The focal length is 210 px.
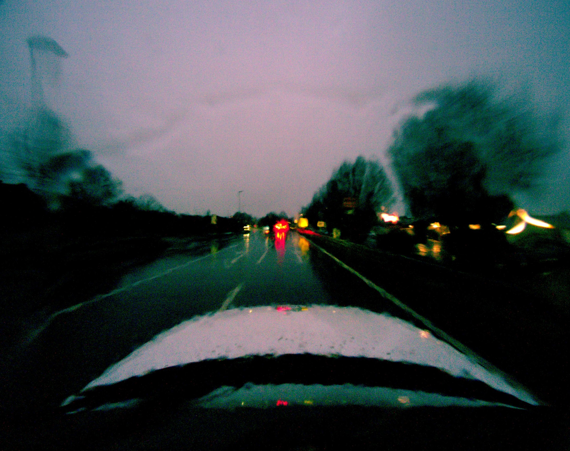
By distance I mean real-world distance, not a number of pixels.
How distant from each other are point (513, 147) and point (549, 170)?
1.39 m

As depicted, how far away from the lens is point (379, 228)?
85.5ft

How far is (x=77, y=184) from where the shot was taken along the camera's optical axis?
38.0ft

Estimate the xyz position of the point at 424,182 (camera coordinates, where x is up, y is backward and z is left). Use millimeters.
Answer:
(1606, -8288, -5285)

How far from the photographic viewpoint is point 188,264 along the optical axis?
8.72 m

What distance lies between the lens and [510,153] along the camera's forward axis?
256 inches

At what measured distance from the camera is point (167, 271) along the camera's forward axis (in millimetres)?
7236

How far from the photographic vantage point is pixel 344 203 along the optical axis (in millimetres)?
12121

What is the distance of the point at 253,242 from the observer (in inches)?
1296

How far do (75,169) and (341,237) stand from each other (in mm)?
14821

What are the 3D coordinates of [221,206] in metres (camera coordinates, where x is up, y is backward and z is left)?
(2.87, -35.73, 11.34)

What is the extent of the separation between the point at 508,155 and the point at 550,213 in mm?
41086

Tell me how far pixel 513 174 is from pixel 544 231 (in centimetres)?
4217

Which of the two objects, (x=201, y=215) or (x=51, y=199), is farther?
(x=201, y=215)

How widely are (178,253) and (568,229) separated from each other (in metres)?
56.7

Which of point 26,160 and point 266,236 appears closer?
point 26,160

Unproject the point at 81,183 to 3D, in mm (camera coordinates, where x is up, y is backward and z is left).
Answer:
(2035, -10750, 10446)

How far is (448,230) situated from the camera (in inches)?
318

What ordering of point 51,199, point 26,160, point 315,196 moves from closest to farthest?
1. point 26,160
2. point 51,199
3. point 315,196

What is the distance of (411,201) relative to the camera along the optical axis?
7.93 metres

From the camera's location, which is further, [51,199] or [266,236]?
[266,236]

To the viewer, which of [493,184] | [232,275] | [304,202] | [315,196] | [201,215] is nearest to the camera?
[232,275]

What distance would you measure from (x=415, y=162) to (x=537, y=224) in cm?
4362
